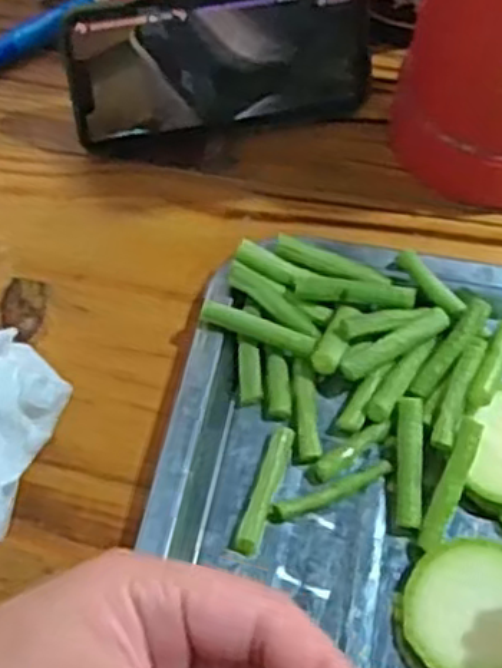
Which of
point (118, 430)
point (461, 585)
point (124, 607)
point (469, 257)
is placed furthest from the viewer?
point (469, 257)

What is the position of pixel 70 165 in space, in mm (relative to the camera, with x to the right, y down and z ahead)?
(-89, -83, 441)

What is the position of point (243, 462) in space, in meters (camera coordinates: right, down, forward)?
(-0.003, 0.050, 0.365)

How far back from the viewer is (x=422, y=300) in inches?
15.47

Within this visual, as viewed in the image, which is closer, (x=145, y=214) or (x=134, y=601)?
(x=134, y=601)

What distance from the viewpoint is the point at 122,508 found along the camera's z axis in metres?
0.357

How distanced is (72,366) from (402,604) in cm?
16.0

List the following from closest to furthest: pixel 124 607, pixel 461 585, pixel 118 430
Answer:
pixel 124 607, pixel 461 585, pixel 118 430

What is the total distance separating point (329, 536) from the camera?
350mm

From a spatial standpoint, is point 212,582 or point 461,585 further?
point 461,585

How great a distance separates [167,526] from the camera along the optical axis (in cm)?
33.8

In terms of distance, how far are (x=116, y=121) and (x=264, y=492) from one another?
194 millimetres

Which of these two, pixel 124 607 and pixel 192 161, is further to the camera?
pixel 192 161

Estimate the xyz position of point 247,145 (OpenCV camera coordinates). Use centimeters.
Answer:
(-0.2, -9.3, 44.6)

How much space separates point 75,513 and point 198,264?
124 millimetres

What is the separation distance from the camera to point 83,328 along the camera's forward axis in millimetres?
397

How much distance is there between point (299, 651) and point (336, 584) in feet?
0.370

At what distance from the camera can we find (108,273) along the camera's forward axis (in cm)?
40.9

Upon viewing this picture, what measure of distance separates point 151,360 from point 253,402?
1.87 inches

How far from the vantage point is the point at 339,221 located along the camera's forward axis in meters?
0.430

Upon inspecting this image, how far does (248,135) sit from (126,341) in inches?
5.03

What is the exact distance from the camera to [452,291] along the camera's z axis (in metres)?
0.392

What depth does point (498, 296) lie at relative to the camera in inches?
15.63
